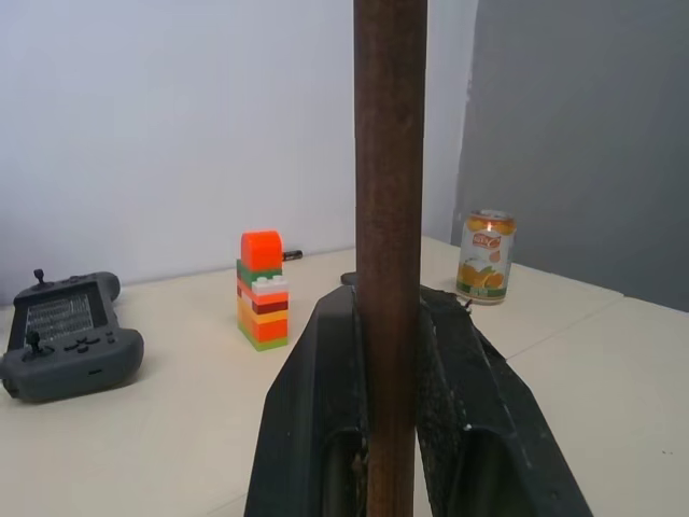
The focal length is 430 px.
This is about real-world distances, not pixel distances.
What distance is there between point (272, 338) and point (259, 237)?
9.6cm

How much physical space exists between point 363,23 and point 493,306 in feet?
1.643

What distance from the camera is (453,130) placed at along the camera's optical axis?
33.36 inches

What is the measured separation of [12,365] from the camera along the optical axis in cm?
29.4

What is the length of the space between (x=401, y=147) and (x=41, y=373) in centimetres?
32.7

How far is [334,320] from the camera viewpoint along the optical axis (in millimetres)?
78

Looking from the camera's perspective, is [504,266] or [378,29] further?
[504,266]

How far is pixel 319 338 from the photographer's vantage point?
2.87 inches

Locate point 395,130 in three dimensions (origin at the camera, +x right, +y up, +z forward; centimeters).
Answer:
(0.9, 2.2, 7.3)

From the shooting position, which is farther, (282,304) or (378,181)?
(282,304)

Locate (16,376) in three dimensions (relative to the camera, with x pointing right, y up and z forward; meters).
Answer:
(-0.226, -0.080, 0.289)

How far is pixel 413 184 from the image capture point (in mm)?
76

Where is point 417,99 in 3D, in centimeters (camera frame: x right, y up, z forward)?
(1.2, 2.8, 7.3)

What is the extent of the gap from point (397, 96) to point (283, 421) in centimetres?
5.5

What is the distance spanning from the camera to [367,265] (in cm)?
8.0

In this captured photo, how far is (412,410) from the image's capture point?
8.6cm

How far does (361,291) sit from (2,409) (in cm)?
34.6

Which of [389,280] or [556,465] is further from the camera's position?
[389,280]

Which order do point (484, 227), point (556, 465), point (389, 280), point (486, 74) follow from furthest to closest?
point (486, 74) > point (484, 227) > point (389, 280) > point (556, 465)

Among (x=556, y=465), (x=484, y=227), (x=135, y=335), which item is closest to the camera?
(x=556, y=465)

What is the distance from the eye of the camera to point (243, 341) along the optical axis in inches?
16.18

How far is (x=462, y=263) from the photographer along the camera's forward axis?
52.8 cm

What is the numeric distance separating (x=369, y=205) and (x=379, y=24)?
0.030 m
